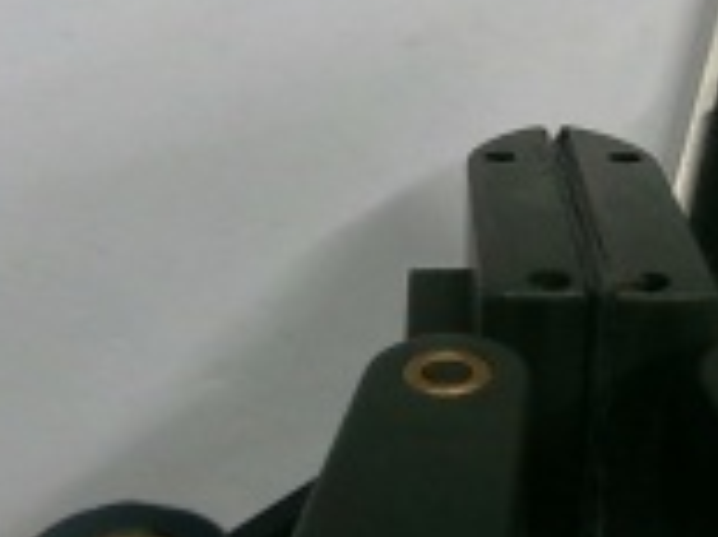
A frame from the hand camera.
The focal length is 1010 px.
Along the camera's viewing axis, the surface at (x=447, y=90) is 12 cm out.
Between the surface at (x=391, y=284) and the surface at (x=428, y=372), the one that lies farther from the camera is the surface at (x=391, y=284).
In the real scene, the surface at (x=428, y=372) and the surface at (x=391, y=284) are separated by 3 cm, point to point.
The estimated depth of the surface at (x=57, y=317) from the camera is 10 cm.
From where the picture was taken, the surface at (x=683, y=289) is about 8 cm away.
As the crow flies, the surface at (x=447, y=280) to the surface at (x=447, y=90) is 4 cm.
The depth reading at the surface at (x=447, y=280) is 9 cm.
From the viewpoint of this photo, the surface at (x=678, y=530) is 8 cm away.
